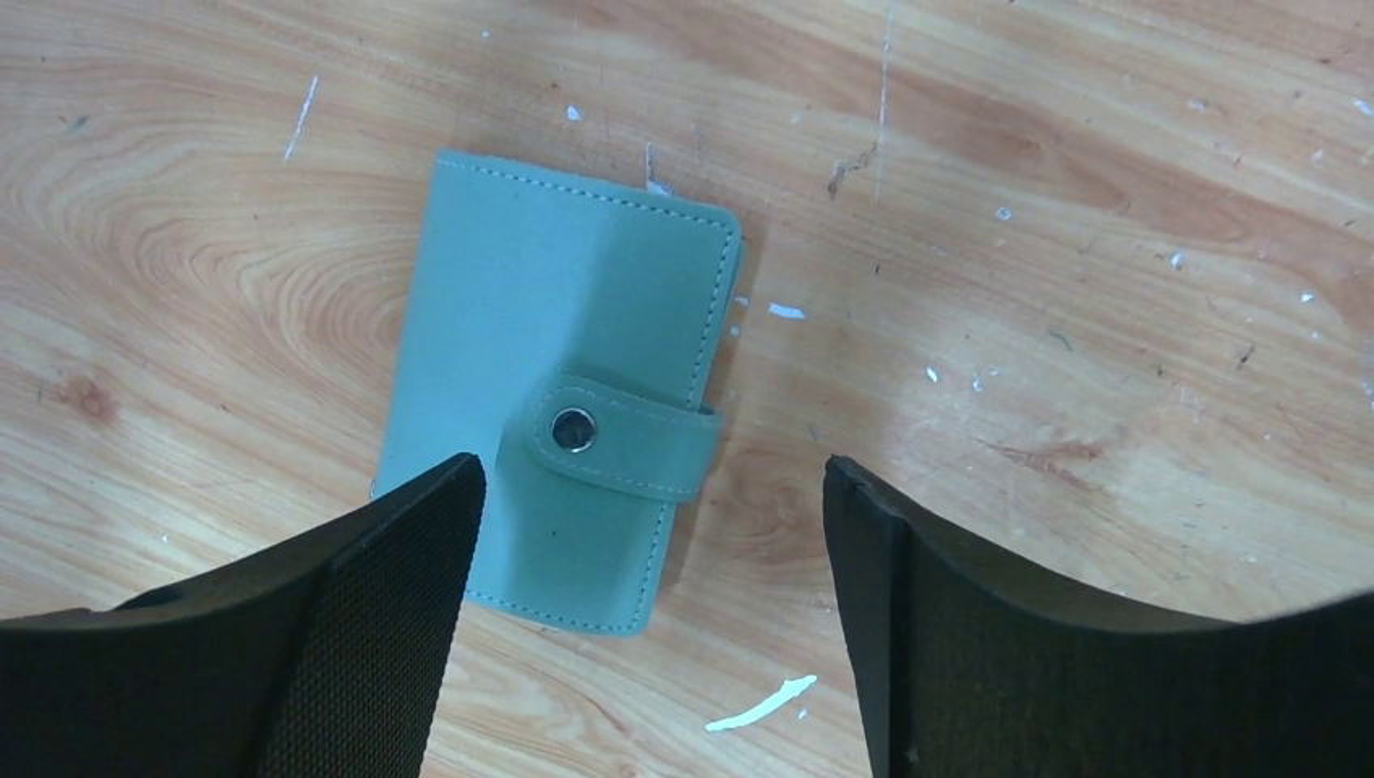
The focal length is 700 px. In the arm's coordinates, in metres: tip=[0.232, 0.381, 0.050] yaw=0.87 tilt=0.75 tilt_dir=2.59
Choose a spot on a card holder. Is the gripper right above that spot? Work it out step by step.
Card holder: at (574, 268)
Going straight down, the gripper lands at: (660, 466)
Error right in the image ≈ -0.020 m
Error up in the image ≈ 0.044 m
Image right, in the arm's axes = (cos(yaw), sin(yaw)) = (cos(0.87), sin(0.87)) = (0.645, 0.764)
Image up, in the arm's axes = (-sin(yaw), cos(yaw)) = (-0.764, 0.645)
Move = error right × image right + error up × image up = -0.020 × (0.645, 0.764) + 0.044 × (-0.764, 0.645) = (-0.047, 0.013) m
Target = tip + move = (0.232, 0.381) + (-0.047, 0.013) = (0.185, 0.394) m
Distance to move = √((-0.047)² + 0.013²) = 0.049 m
Lined up (within 0.02 m)? 0.049 ≥ 0.02, so no
